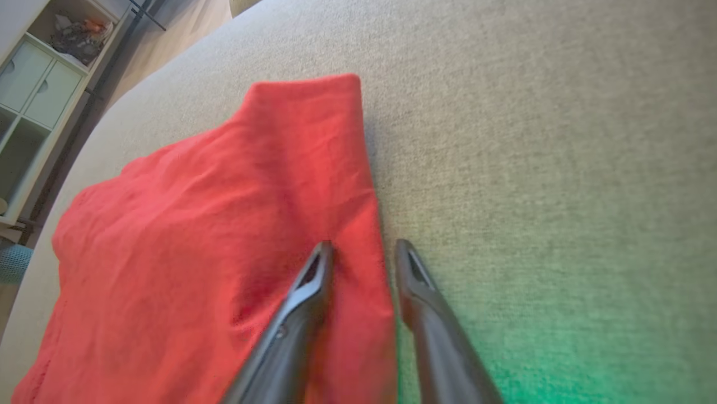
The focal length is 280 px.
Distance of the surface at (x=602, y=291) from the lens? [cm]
Approximately 6.8 centimetres.
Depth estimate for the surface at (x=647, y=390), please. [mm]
Approximately 60 millimetres.
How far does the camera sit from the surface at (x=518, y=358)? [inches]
Approximately 2.9 inches.
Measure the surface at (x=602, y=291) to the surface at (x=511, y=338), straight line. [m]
Approximately 0.025 metres.
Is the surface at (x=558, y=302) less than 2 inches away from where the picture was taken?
No.
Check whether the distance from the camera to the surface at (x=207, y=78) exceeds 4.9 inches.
Yes.
